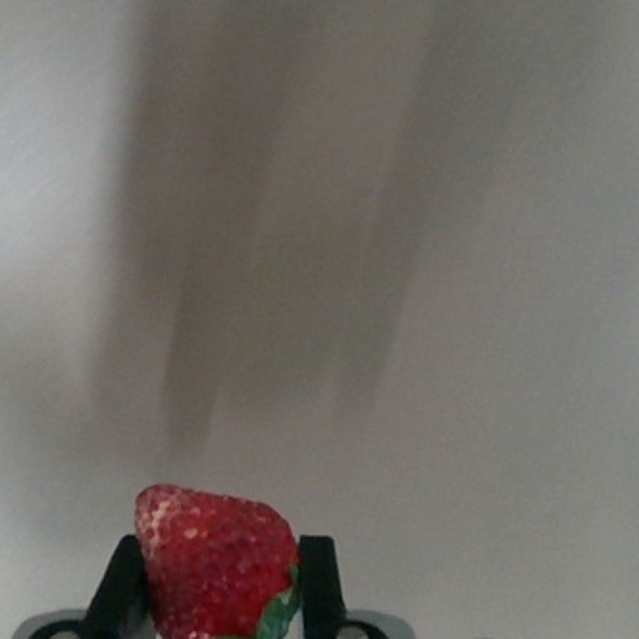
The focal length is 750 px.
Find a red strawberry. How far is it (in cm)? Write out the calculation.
Position in the image: (220, 553)
Endpoints: (149, 577), (295, 577)
Size in the image = 295 - 149 = 146 px
Actual size ~ 2.7 cm
Distance = focal length * actual size / size in the image = 750 * 2.7 / 146 = 13.9 cm
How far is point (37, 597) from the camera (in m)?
0.18
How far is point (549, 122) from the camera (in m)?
0.16
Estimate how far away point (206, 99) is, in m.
0.14
